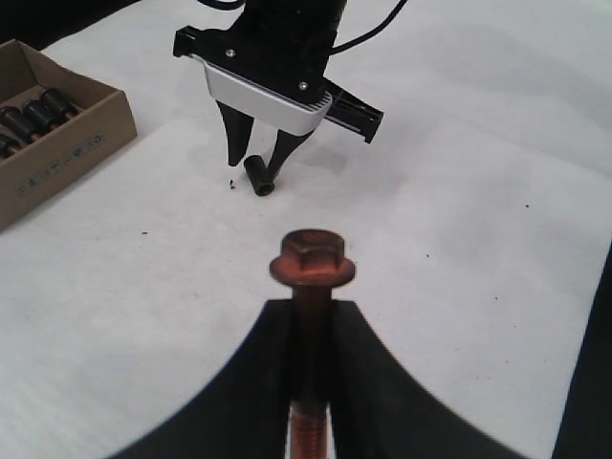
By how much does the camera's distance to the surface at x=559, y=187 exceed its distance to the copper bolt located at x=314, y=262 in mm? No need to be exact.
316 mm
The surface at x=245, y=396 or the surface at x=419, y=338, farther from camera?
the surface at x=419, y=338
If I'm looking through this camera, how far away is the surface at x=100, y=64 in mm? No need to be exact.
535 mm
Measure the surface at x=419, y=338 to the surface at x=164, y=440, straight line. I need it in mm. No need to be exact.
281 mm
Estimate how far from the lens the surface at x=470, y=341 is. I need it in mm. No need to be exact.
319 mm
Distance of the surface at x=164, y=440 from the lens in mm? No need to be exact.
62 mm
